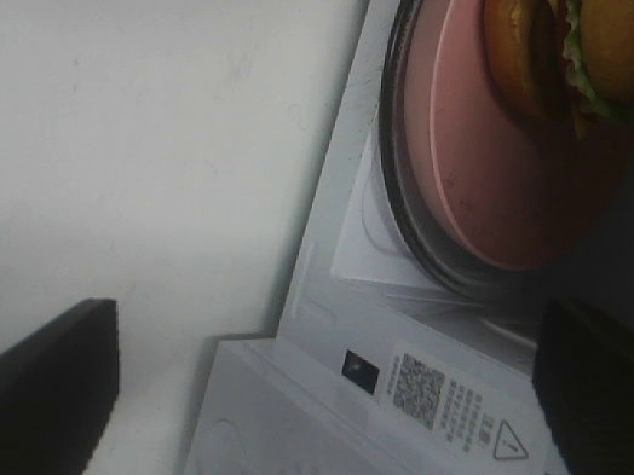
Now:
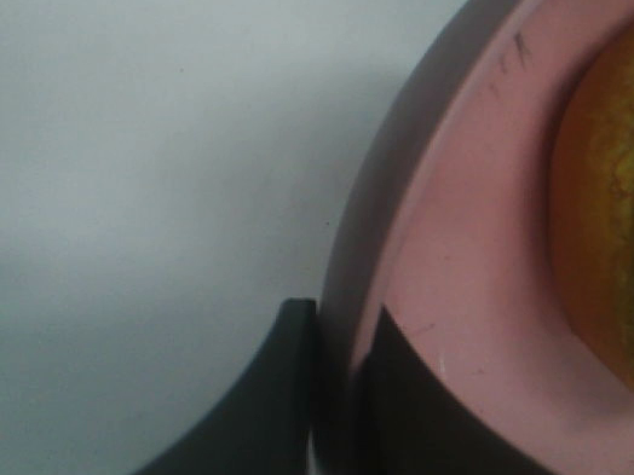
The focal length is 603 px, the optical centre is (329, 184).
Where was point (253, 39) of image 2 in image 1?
out of view
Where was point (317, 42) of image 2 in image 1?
out of view
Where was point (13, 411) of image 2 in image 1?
out of view
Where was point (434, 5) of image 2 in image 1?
out of view
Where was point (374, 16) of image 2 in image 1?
out of view
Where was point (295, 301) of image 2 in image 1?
on the gripper
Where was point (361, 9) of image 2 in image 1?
out of view
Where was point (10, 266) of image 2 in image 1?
out of view
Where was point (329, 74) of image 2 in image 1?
out of view
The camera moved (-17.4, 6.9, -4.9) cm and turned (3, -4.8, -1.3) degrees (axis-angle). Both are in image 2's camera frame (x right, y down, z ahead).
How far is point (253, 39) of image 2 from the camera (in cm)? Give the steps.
Same point in image 1: out of view, so can't triangulate
Depth by eye ≈ 24.3 cm
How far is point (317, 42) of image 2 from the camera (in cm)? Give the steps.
Same point in image 1: out of view, so can't triangulate
Depth by eye ≈ 25.9 cm
